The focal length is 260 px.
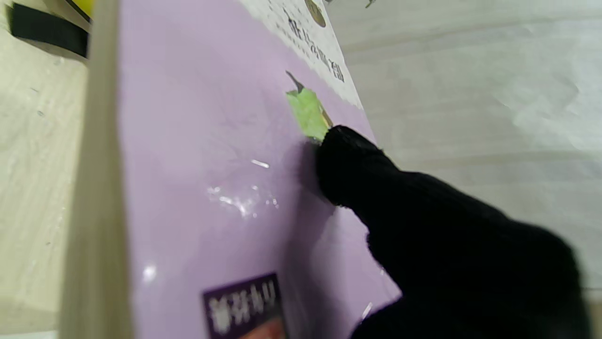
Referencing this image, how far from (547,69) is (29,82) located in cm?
81.8

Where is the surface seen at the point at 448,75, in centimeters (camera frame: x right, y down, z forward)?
(36.2, -21.4, 58.5)

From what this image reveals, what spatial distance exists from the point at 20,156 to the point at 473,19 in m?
0.867

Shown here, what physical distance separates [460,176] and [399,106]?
0.200m

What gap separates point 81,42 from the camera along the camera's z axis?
23.9 centimetres

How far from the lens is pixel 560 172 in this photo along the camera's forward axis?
0.456m

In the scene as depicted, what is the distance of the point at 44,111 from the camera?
0.663 feet

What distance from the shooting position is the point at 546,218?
44.2cm

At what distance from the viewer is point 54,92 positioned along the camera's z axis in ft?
0.695

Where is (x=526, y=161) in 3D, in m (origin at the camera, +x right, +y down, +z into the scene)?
(0.442, -0.014, 0.477)

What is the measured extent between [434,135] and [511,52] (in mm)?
266

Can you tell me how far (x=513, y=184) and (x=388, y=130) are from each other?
24.9cm

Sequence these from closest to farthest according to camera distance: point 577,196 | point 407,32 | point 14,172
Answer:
point 14,172 < point 577,196 < point 407,32

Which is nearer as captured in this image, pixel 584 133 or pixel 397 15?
pixel 584 133

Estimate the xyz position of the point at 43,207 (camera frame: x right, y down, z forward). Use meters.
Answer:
(-0.191, 0.029, 0.195)

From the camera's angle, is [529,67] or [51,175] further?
[529,67]

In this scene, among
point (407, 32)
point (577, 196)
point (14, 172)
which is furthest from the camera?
point (407, 32)

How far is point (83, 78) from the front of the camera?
0.240 meters

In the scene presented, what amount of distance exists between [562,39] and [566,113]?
183 mm

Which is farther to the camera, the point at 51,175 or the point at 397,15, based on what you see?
the point at 397,15

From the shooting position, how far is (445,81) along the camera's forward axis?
581 millimetres

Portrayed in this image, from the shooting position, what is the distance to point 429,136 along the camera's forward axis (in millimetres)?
542

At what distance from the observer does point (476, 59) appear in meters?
0.582
